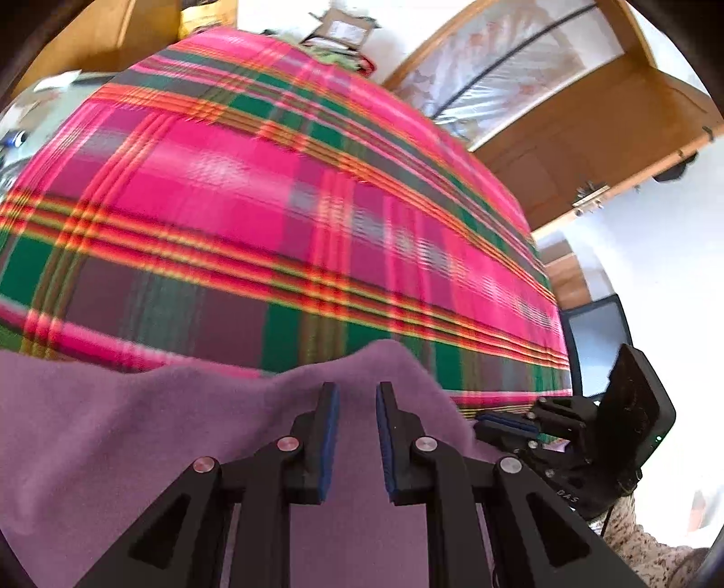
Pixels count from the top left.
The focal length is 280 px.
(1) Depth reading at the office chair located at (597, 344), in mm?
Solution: 864 millimeters from the camera.
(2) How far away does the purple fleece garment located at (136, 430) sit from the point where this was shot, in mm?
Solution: The purple fleece garment located at (136, 430) sits about 77 millimeters away.
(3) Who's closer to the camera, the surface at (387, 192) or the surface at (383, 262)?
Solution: The surface at (383, 262), it seems.
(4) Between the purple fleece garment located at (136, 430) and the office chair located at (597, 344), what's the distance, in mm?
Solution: I'd say 1367 millimeters.
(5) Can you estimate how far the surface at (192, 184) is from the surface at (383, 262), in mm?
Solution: Close to 144 millimeters.
